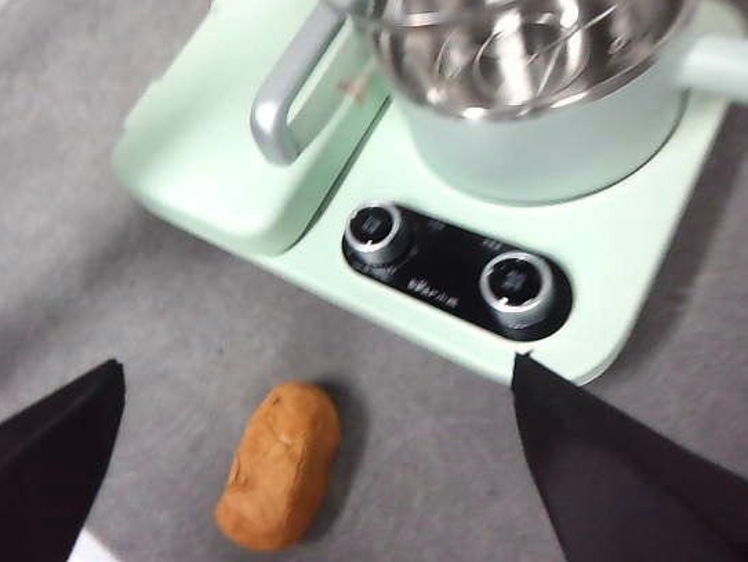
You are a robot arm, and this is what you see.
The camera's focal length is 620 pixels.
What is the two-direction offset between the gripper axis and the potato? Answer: Left by 2.2 centimeters; down by 17.5 centimeters.
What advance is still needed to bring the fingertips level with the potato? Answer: 15.7 centimeters.
